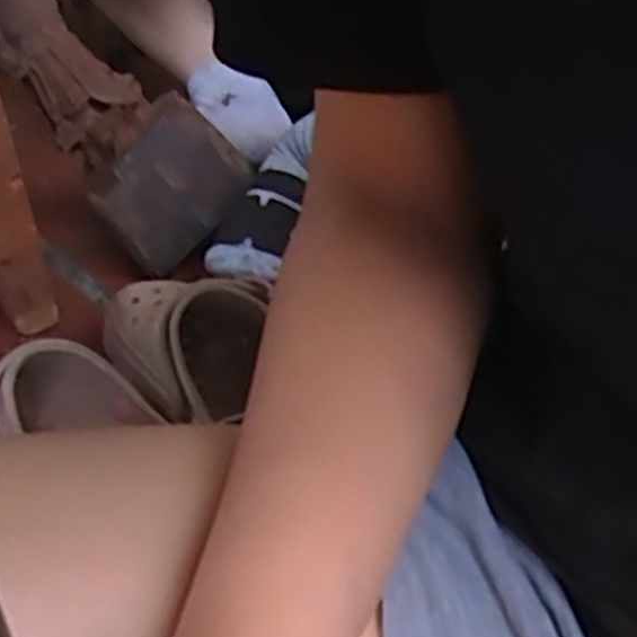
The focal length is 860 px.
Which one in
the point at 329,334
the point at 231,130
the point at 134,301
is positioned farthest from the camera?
the point at 231,130

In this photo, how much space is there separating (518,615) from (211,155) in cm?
59.2

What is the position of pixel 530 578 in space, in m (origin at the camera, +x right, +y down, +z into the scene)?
(0.067, 0.083, 0.281)

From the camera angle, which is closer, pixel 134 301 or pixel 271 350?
pixel 271 350

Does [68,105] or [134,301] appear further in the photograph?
[68,105]

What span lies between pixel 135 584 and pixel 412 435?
96 millimetres

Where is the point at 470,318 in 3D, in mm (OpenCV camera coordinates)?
(53, 0, 307)

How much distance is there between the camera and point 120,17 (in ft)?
3.29

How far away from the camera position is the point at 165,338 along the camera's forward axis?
541mm

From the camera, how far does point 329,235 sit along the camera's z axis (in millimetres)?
323

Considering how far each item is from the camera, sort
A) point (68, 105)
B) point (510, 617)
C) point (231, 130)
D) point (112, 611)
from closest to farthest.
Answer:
point (112, 611), point (510, 617), point (68, 105), point (231, 130)

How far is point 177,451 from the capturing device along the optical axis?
30.2 cm

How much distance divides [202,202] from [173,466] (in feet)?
1.70

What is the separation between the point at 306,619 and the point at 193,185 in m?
0.61

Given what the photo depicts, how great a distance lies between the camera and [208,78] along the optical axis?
3.094 ft

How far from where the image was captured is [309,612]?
0.21 m

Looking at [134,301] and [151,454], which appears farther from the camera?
[134,301]

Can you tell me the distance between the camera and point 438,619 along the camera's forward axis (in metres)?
0.28

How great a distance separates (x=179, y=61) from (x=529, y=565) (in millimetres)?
915

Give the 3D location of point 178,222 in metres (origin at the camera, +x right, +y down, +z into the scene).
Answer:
(-0.126, -0.086, 0.771)

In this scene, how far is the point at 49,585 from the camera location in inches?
9.08

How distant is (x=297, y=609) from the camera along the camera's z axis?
0.682 ft

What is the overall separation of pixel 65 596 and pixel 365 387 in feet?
0.38
